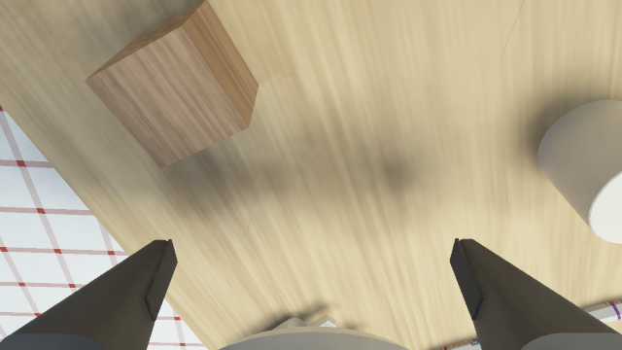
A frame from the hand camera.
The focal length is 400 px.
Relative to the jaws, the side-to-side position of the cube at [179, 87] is 3.2cm to the left.
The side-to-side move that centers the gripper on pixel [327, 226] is 0.6cm to the right.
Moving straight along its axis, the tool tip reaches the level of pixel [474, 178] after 2.6cm.
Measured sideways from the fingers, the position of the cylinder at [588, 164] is 8.0cm to the right.
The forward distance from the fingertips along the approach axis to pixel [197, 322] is 2.6cm.
